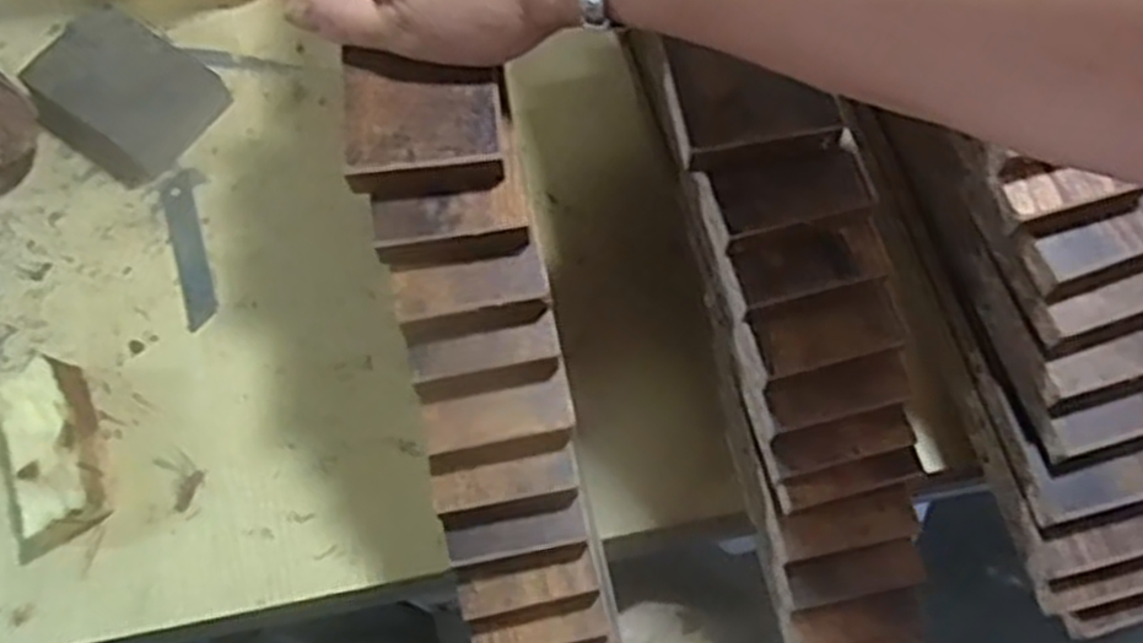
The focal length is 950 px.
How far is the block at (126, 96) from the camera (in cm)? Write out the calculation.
Edges: (60, 33), (186, 151)
Actual size ≈ 10.2 cm
Size in pixels = sqrt((186 - 60)^2 + (151 - 33)^2) = 173 px
Depth = focal length * actual size / size in pixels = 950 * 10.2 / 173 = 56.0 cm
